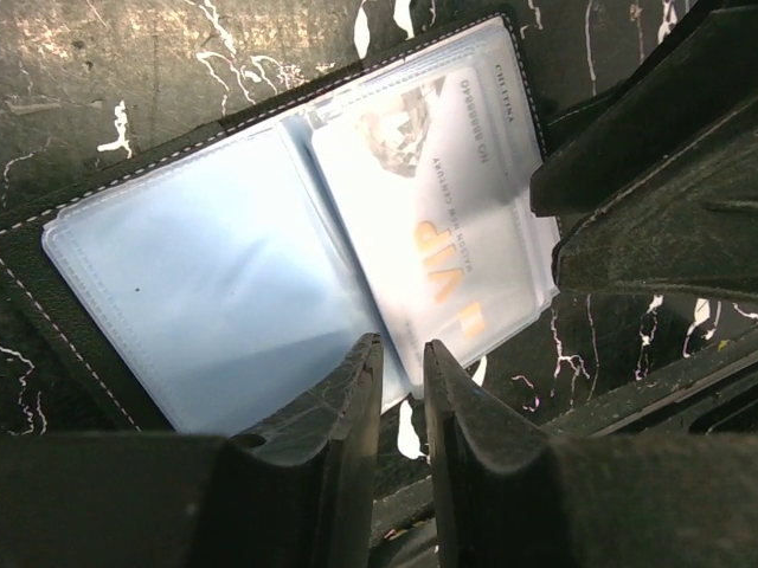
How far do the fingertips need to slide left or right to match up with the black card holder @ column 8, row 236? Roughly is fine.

8 cm left

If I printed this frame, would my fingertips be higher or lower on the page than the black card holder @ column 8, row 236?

lower

